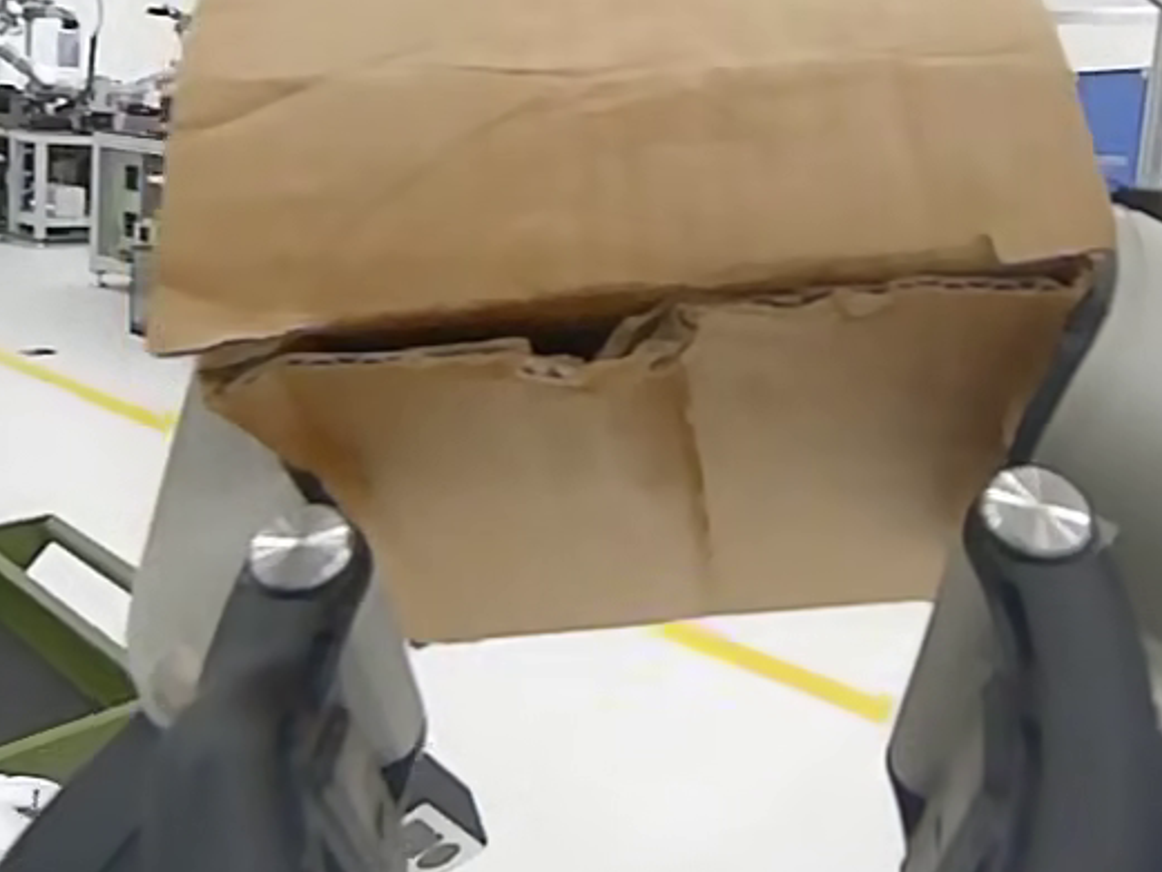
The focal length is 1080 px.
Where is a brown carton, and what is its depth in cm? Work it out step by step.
Position in the image: (632, 197)
Opposite edges: (159, 243), (1094, 156)
Apparent size = √((1094 − 159)² + (243 − 156)²) = 939 px
True size ≈ 8.3 cm
Distance = focal length × true size ÷ apparent size = 1080 × 8.3 ÷ 939 = 9.5 cm
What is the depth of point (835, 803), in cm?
204.1
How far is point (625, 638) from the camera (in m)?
2.65
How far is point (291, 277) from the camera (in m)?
0.09
